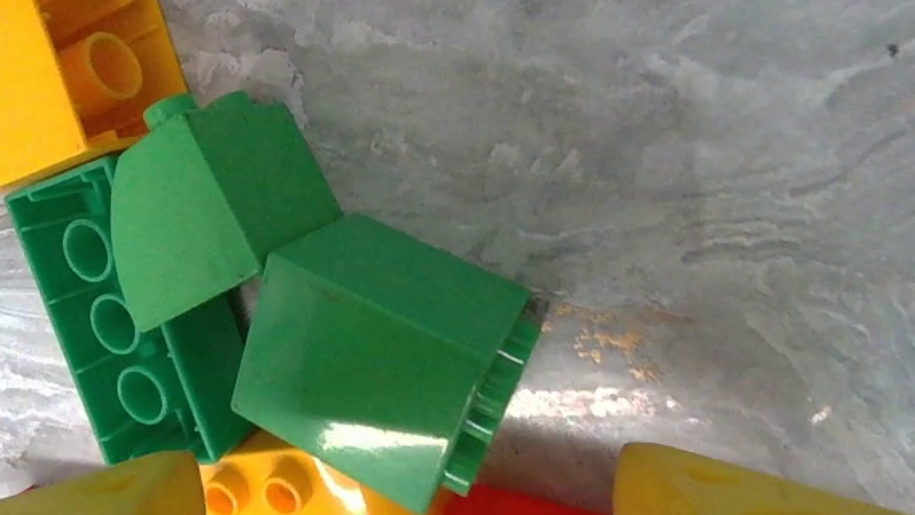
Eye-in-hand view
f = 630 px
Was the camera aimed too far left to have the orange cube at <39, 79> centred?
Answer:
no
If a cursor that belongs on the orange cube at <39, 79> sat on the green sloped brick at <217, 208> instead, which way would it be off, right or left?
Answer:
right
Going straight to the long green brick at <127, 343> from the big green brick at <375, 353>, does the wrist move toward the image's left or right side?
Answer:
left
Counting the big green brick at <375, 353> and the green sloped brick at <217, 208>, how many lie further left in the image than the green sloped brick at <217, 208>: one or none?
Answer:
none
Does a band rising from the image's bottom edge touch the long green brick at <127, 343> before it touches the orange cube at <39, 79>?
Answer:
yes
